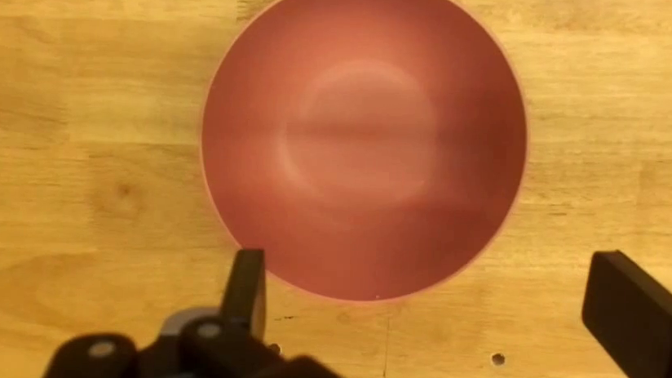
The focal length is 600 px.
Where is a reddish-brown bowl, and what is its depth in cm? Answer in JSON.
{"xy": [366, 130], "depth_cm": 38.1}
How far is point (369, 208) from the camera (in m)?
0.392
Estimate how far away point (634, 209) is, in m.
0.395
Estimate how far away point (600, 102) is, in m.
0.379
